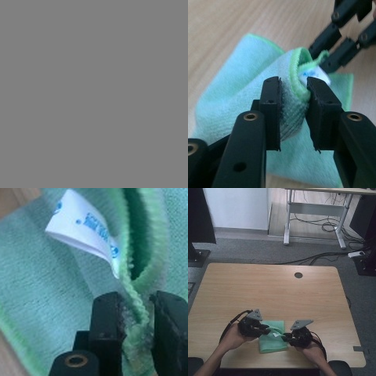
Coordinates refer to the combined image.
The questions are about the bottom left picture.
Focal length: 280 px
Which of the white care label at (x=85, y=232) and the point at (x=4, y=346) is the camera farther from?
It would be the point at (x=4, y=346).
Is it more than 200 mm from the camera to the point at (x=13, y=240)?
No
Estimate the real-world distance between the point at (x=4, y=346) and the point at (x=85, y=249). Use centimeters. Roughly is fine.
It comes to 8 cm.
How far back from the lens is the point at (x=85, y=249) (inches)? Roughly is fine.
3 in.
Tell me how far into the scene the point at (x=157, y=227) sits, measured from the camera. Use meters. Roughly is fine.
Its depth is about 0.08 m.
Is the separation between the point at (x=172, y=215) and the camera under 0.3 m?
Yes
